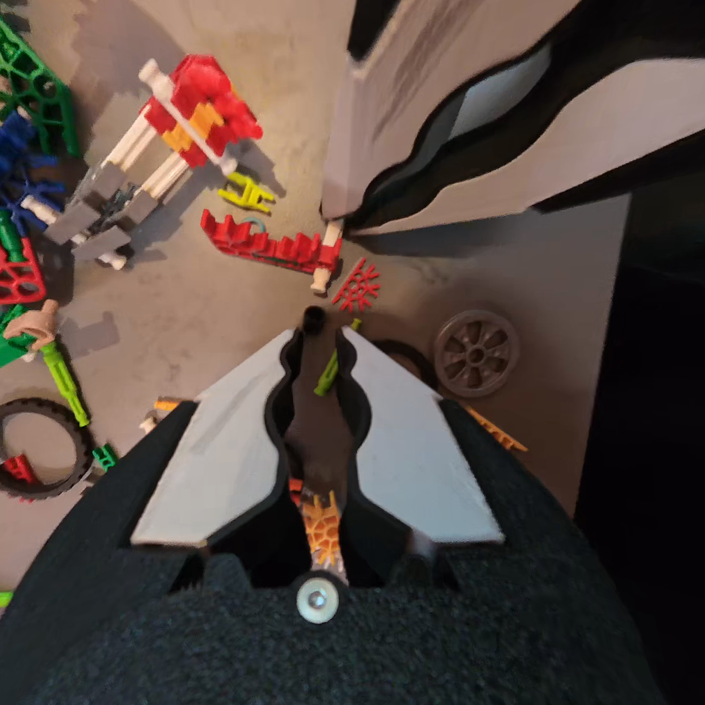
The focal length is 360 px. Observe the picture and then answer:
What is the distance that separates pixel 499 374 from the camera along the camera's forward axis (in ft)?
0.555

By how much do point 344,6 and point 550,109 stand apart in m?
0.095

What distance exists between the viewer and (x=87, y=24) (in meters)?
0.119

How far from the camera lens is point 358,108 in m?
0.085

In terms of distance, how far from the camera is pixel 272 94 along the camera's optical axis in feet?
0.437

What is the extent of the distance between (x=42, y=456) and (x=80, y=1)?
6.80 inches

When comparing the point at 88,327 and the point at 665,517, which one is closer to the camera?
the point at 88,327

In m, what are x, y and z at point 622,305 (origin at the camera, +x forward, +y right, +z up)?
(0.214, 0.147, 0.024)

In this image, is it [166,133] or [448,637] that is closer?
[448,637]

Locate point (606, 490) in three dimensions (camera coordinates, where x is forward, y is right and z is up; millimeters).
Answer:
(198, 132, -74)

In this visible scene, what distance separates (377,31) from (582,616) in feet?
0.342

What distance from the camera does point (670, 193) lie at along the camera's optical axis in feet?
2.006

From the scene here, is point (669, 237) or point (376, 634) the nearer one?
point (376, 634)

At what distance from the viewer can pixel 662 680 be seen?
159 mm

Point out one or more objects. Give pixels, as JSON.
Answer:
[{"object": "tiny black ring", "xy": [313, 314]}]

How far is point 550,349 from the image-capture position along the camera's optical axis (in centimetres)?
17.5

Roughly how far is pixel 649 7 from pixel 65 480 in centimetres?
22.5

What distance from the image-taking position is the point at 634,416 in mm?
195
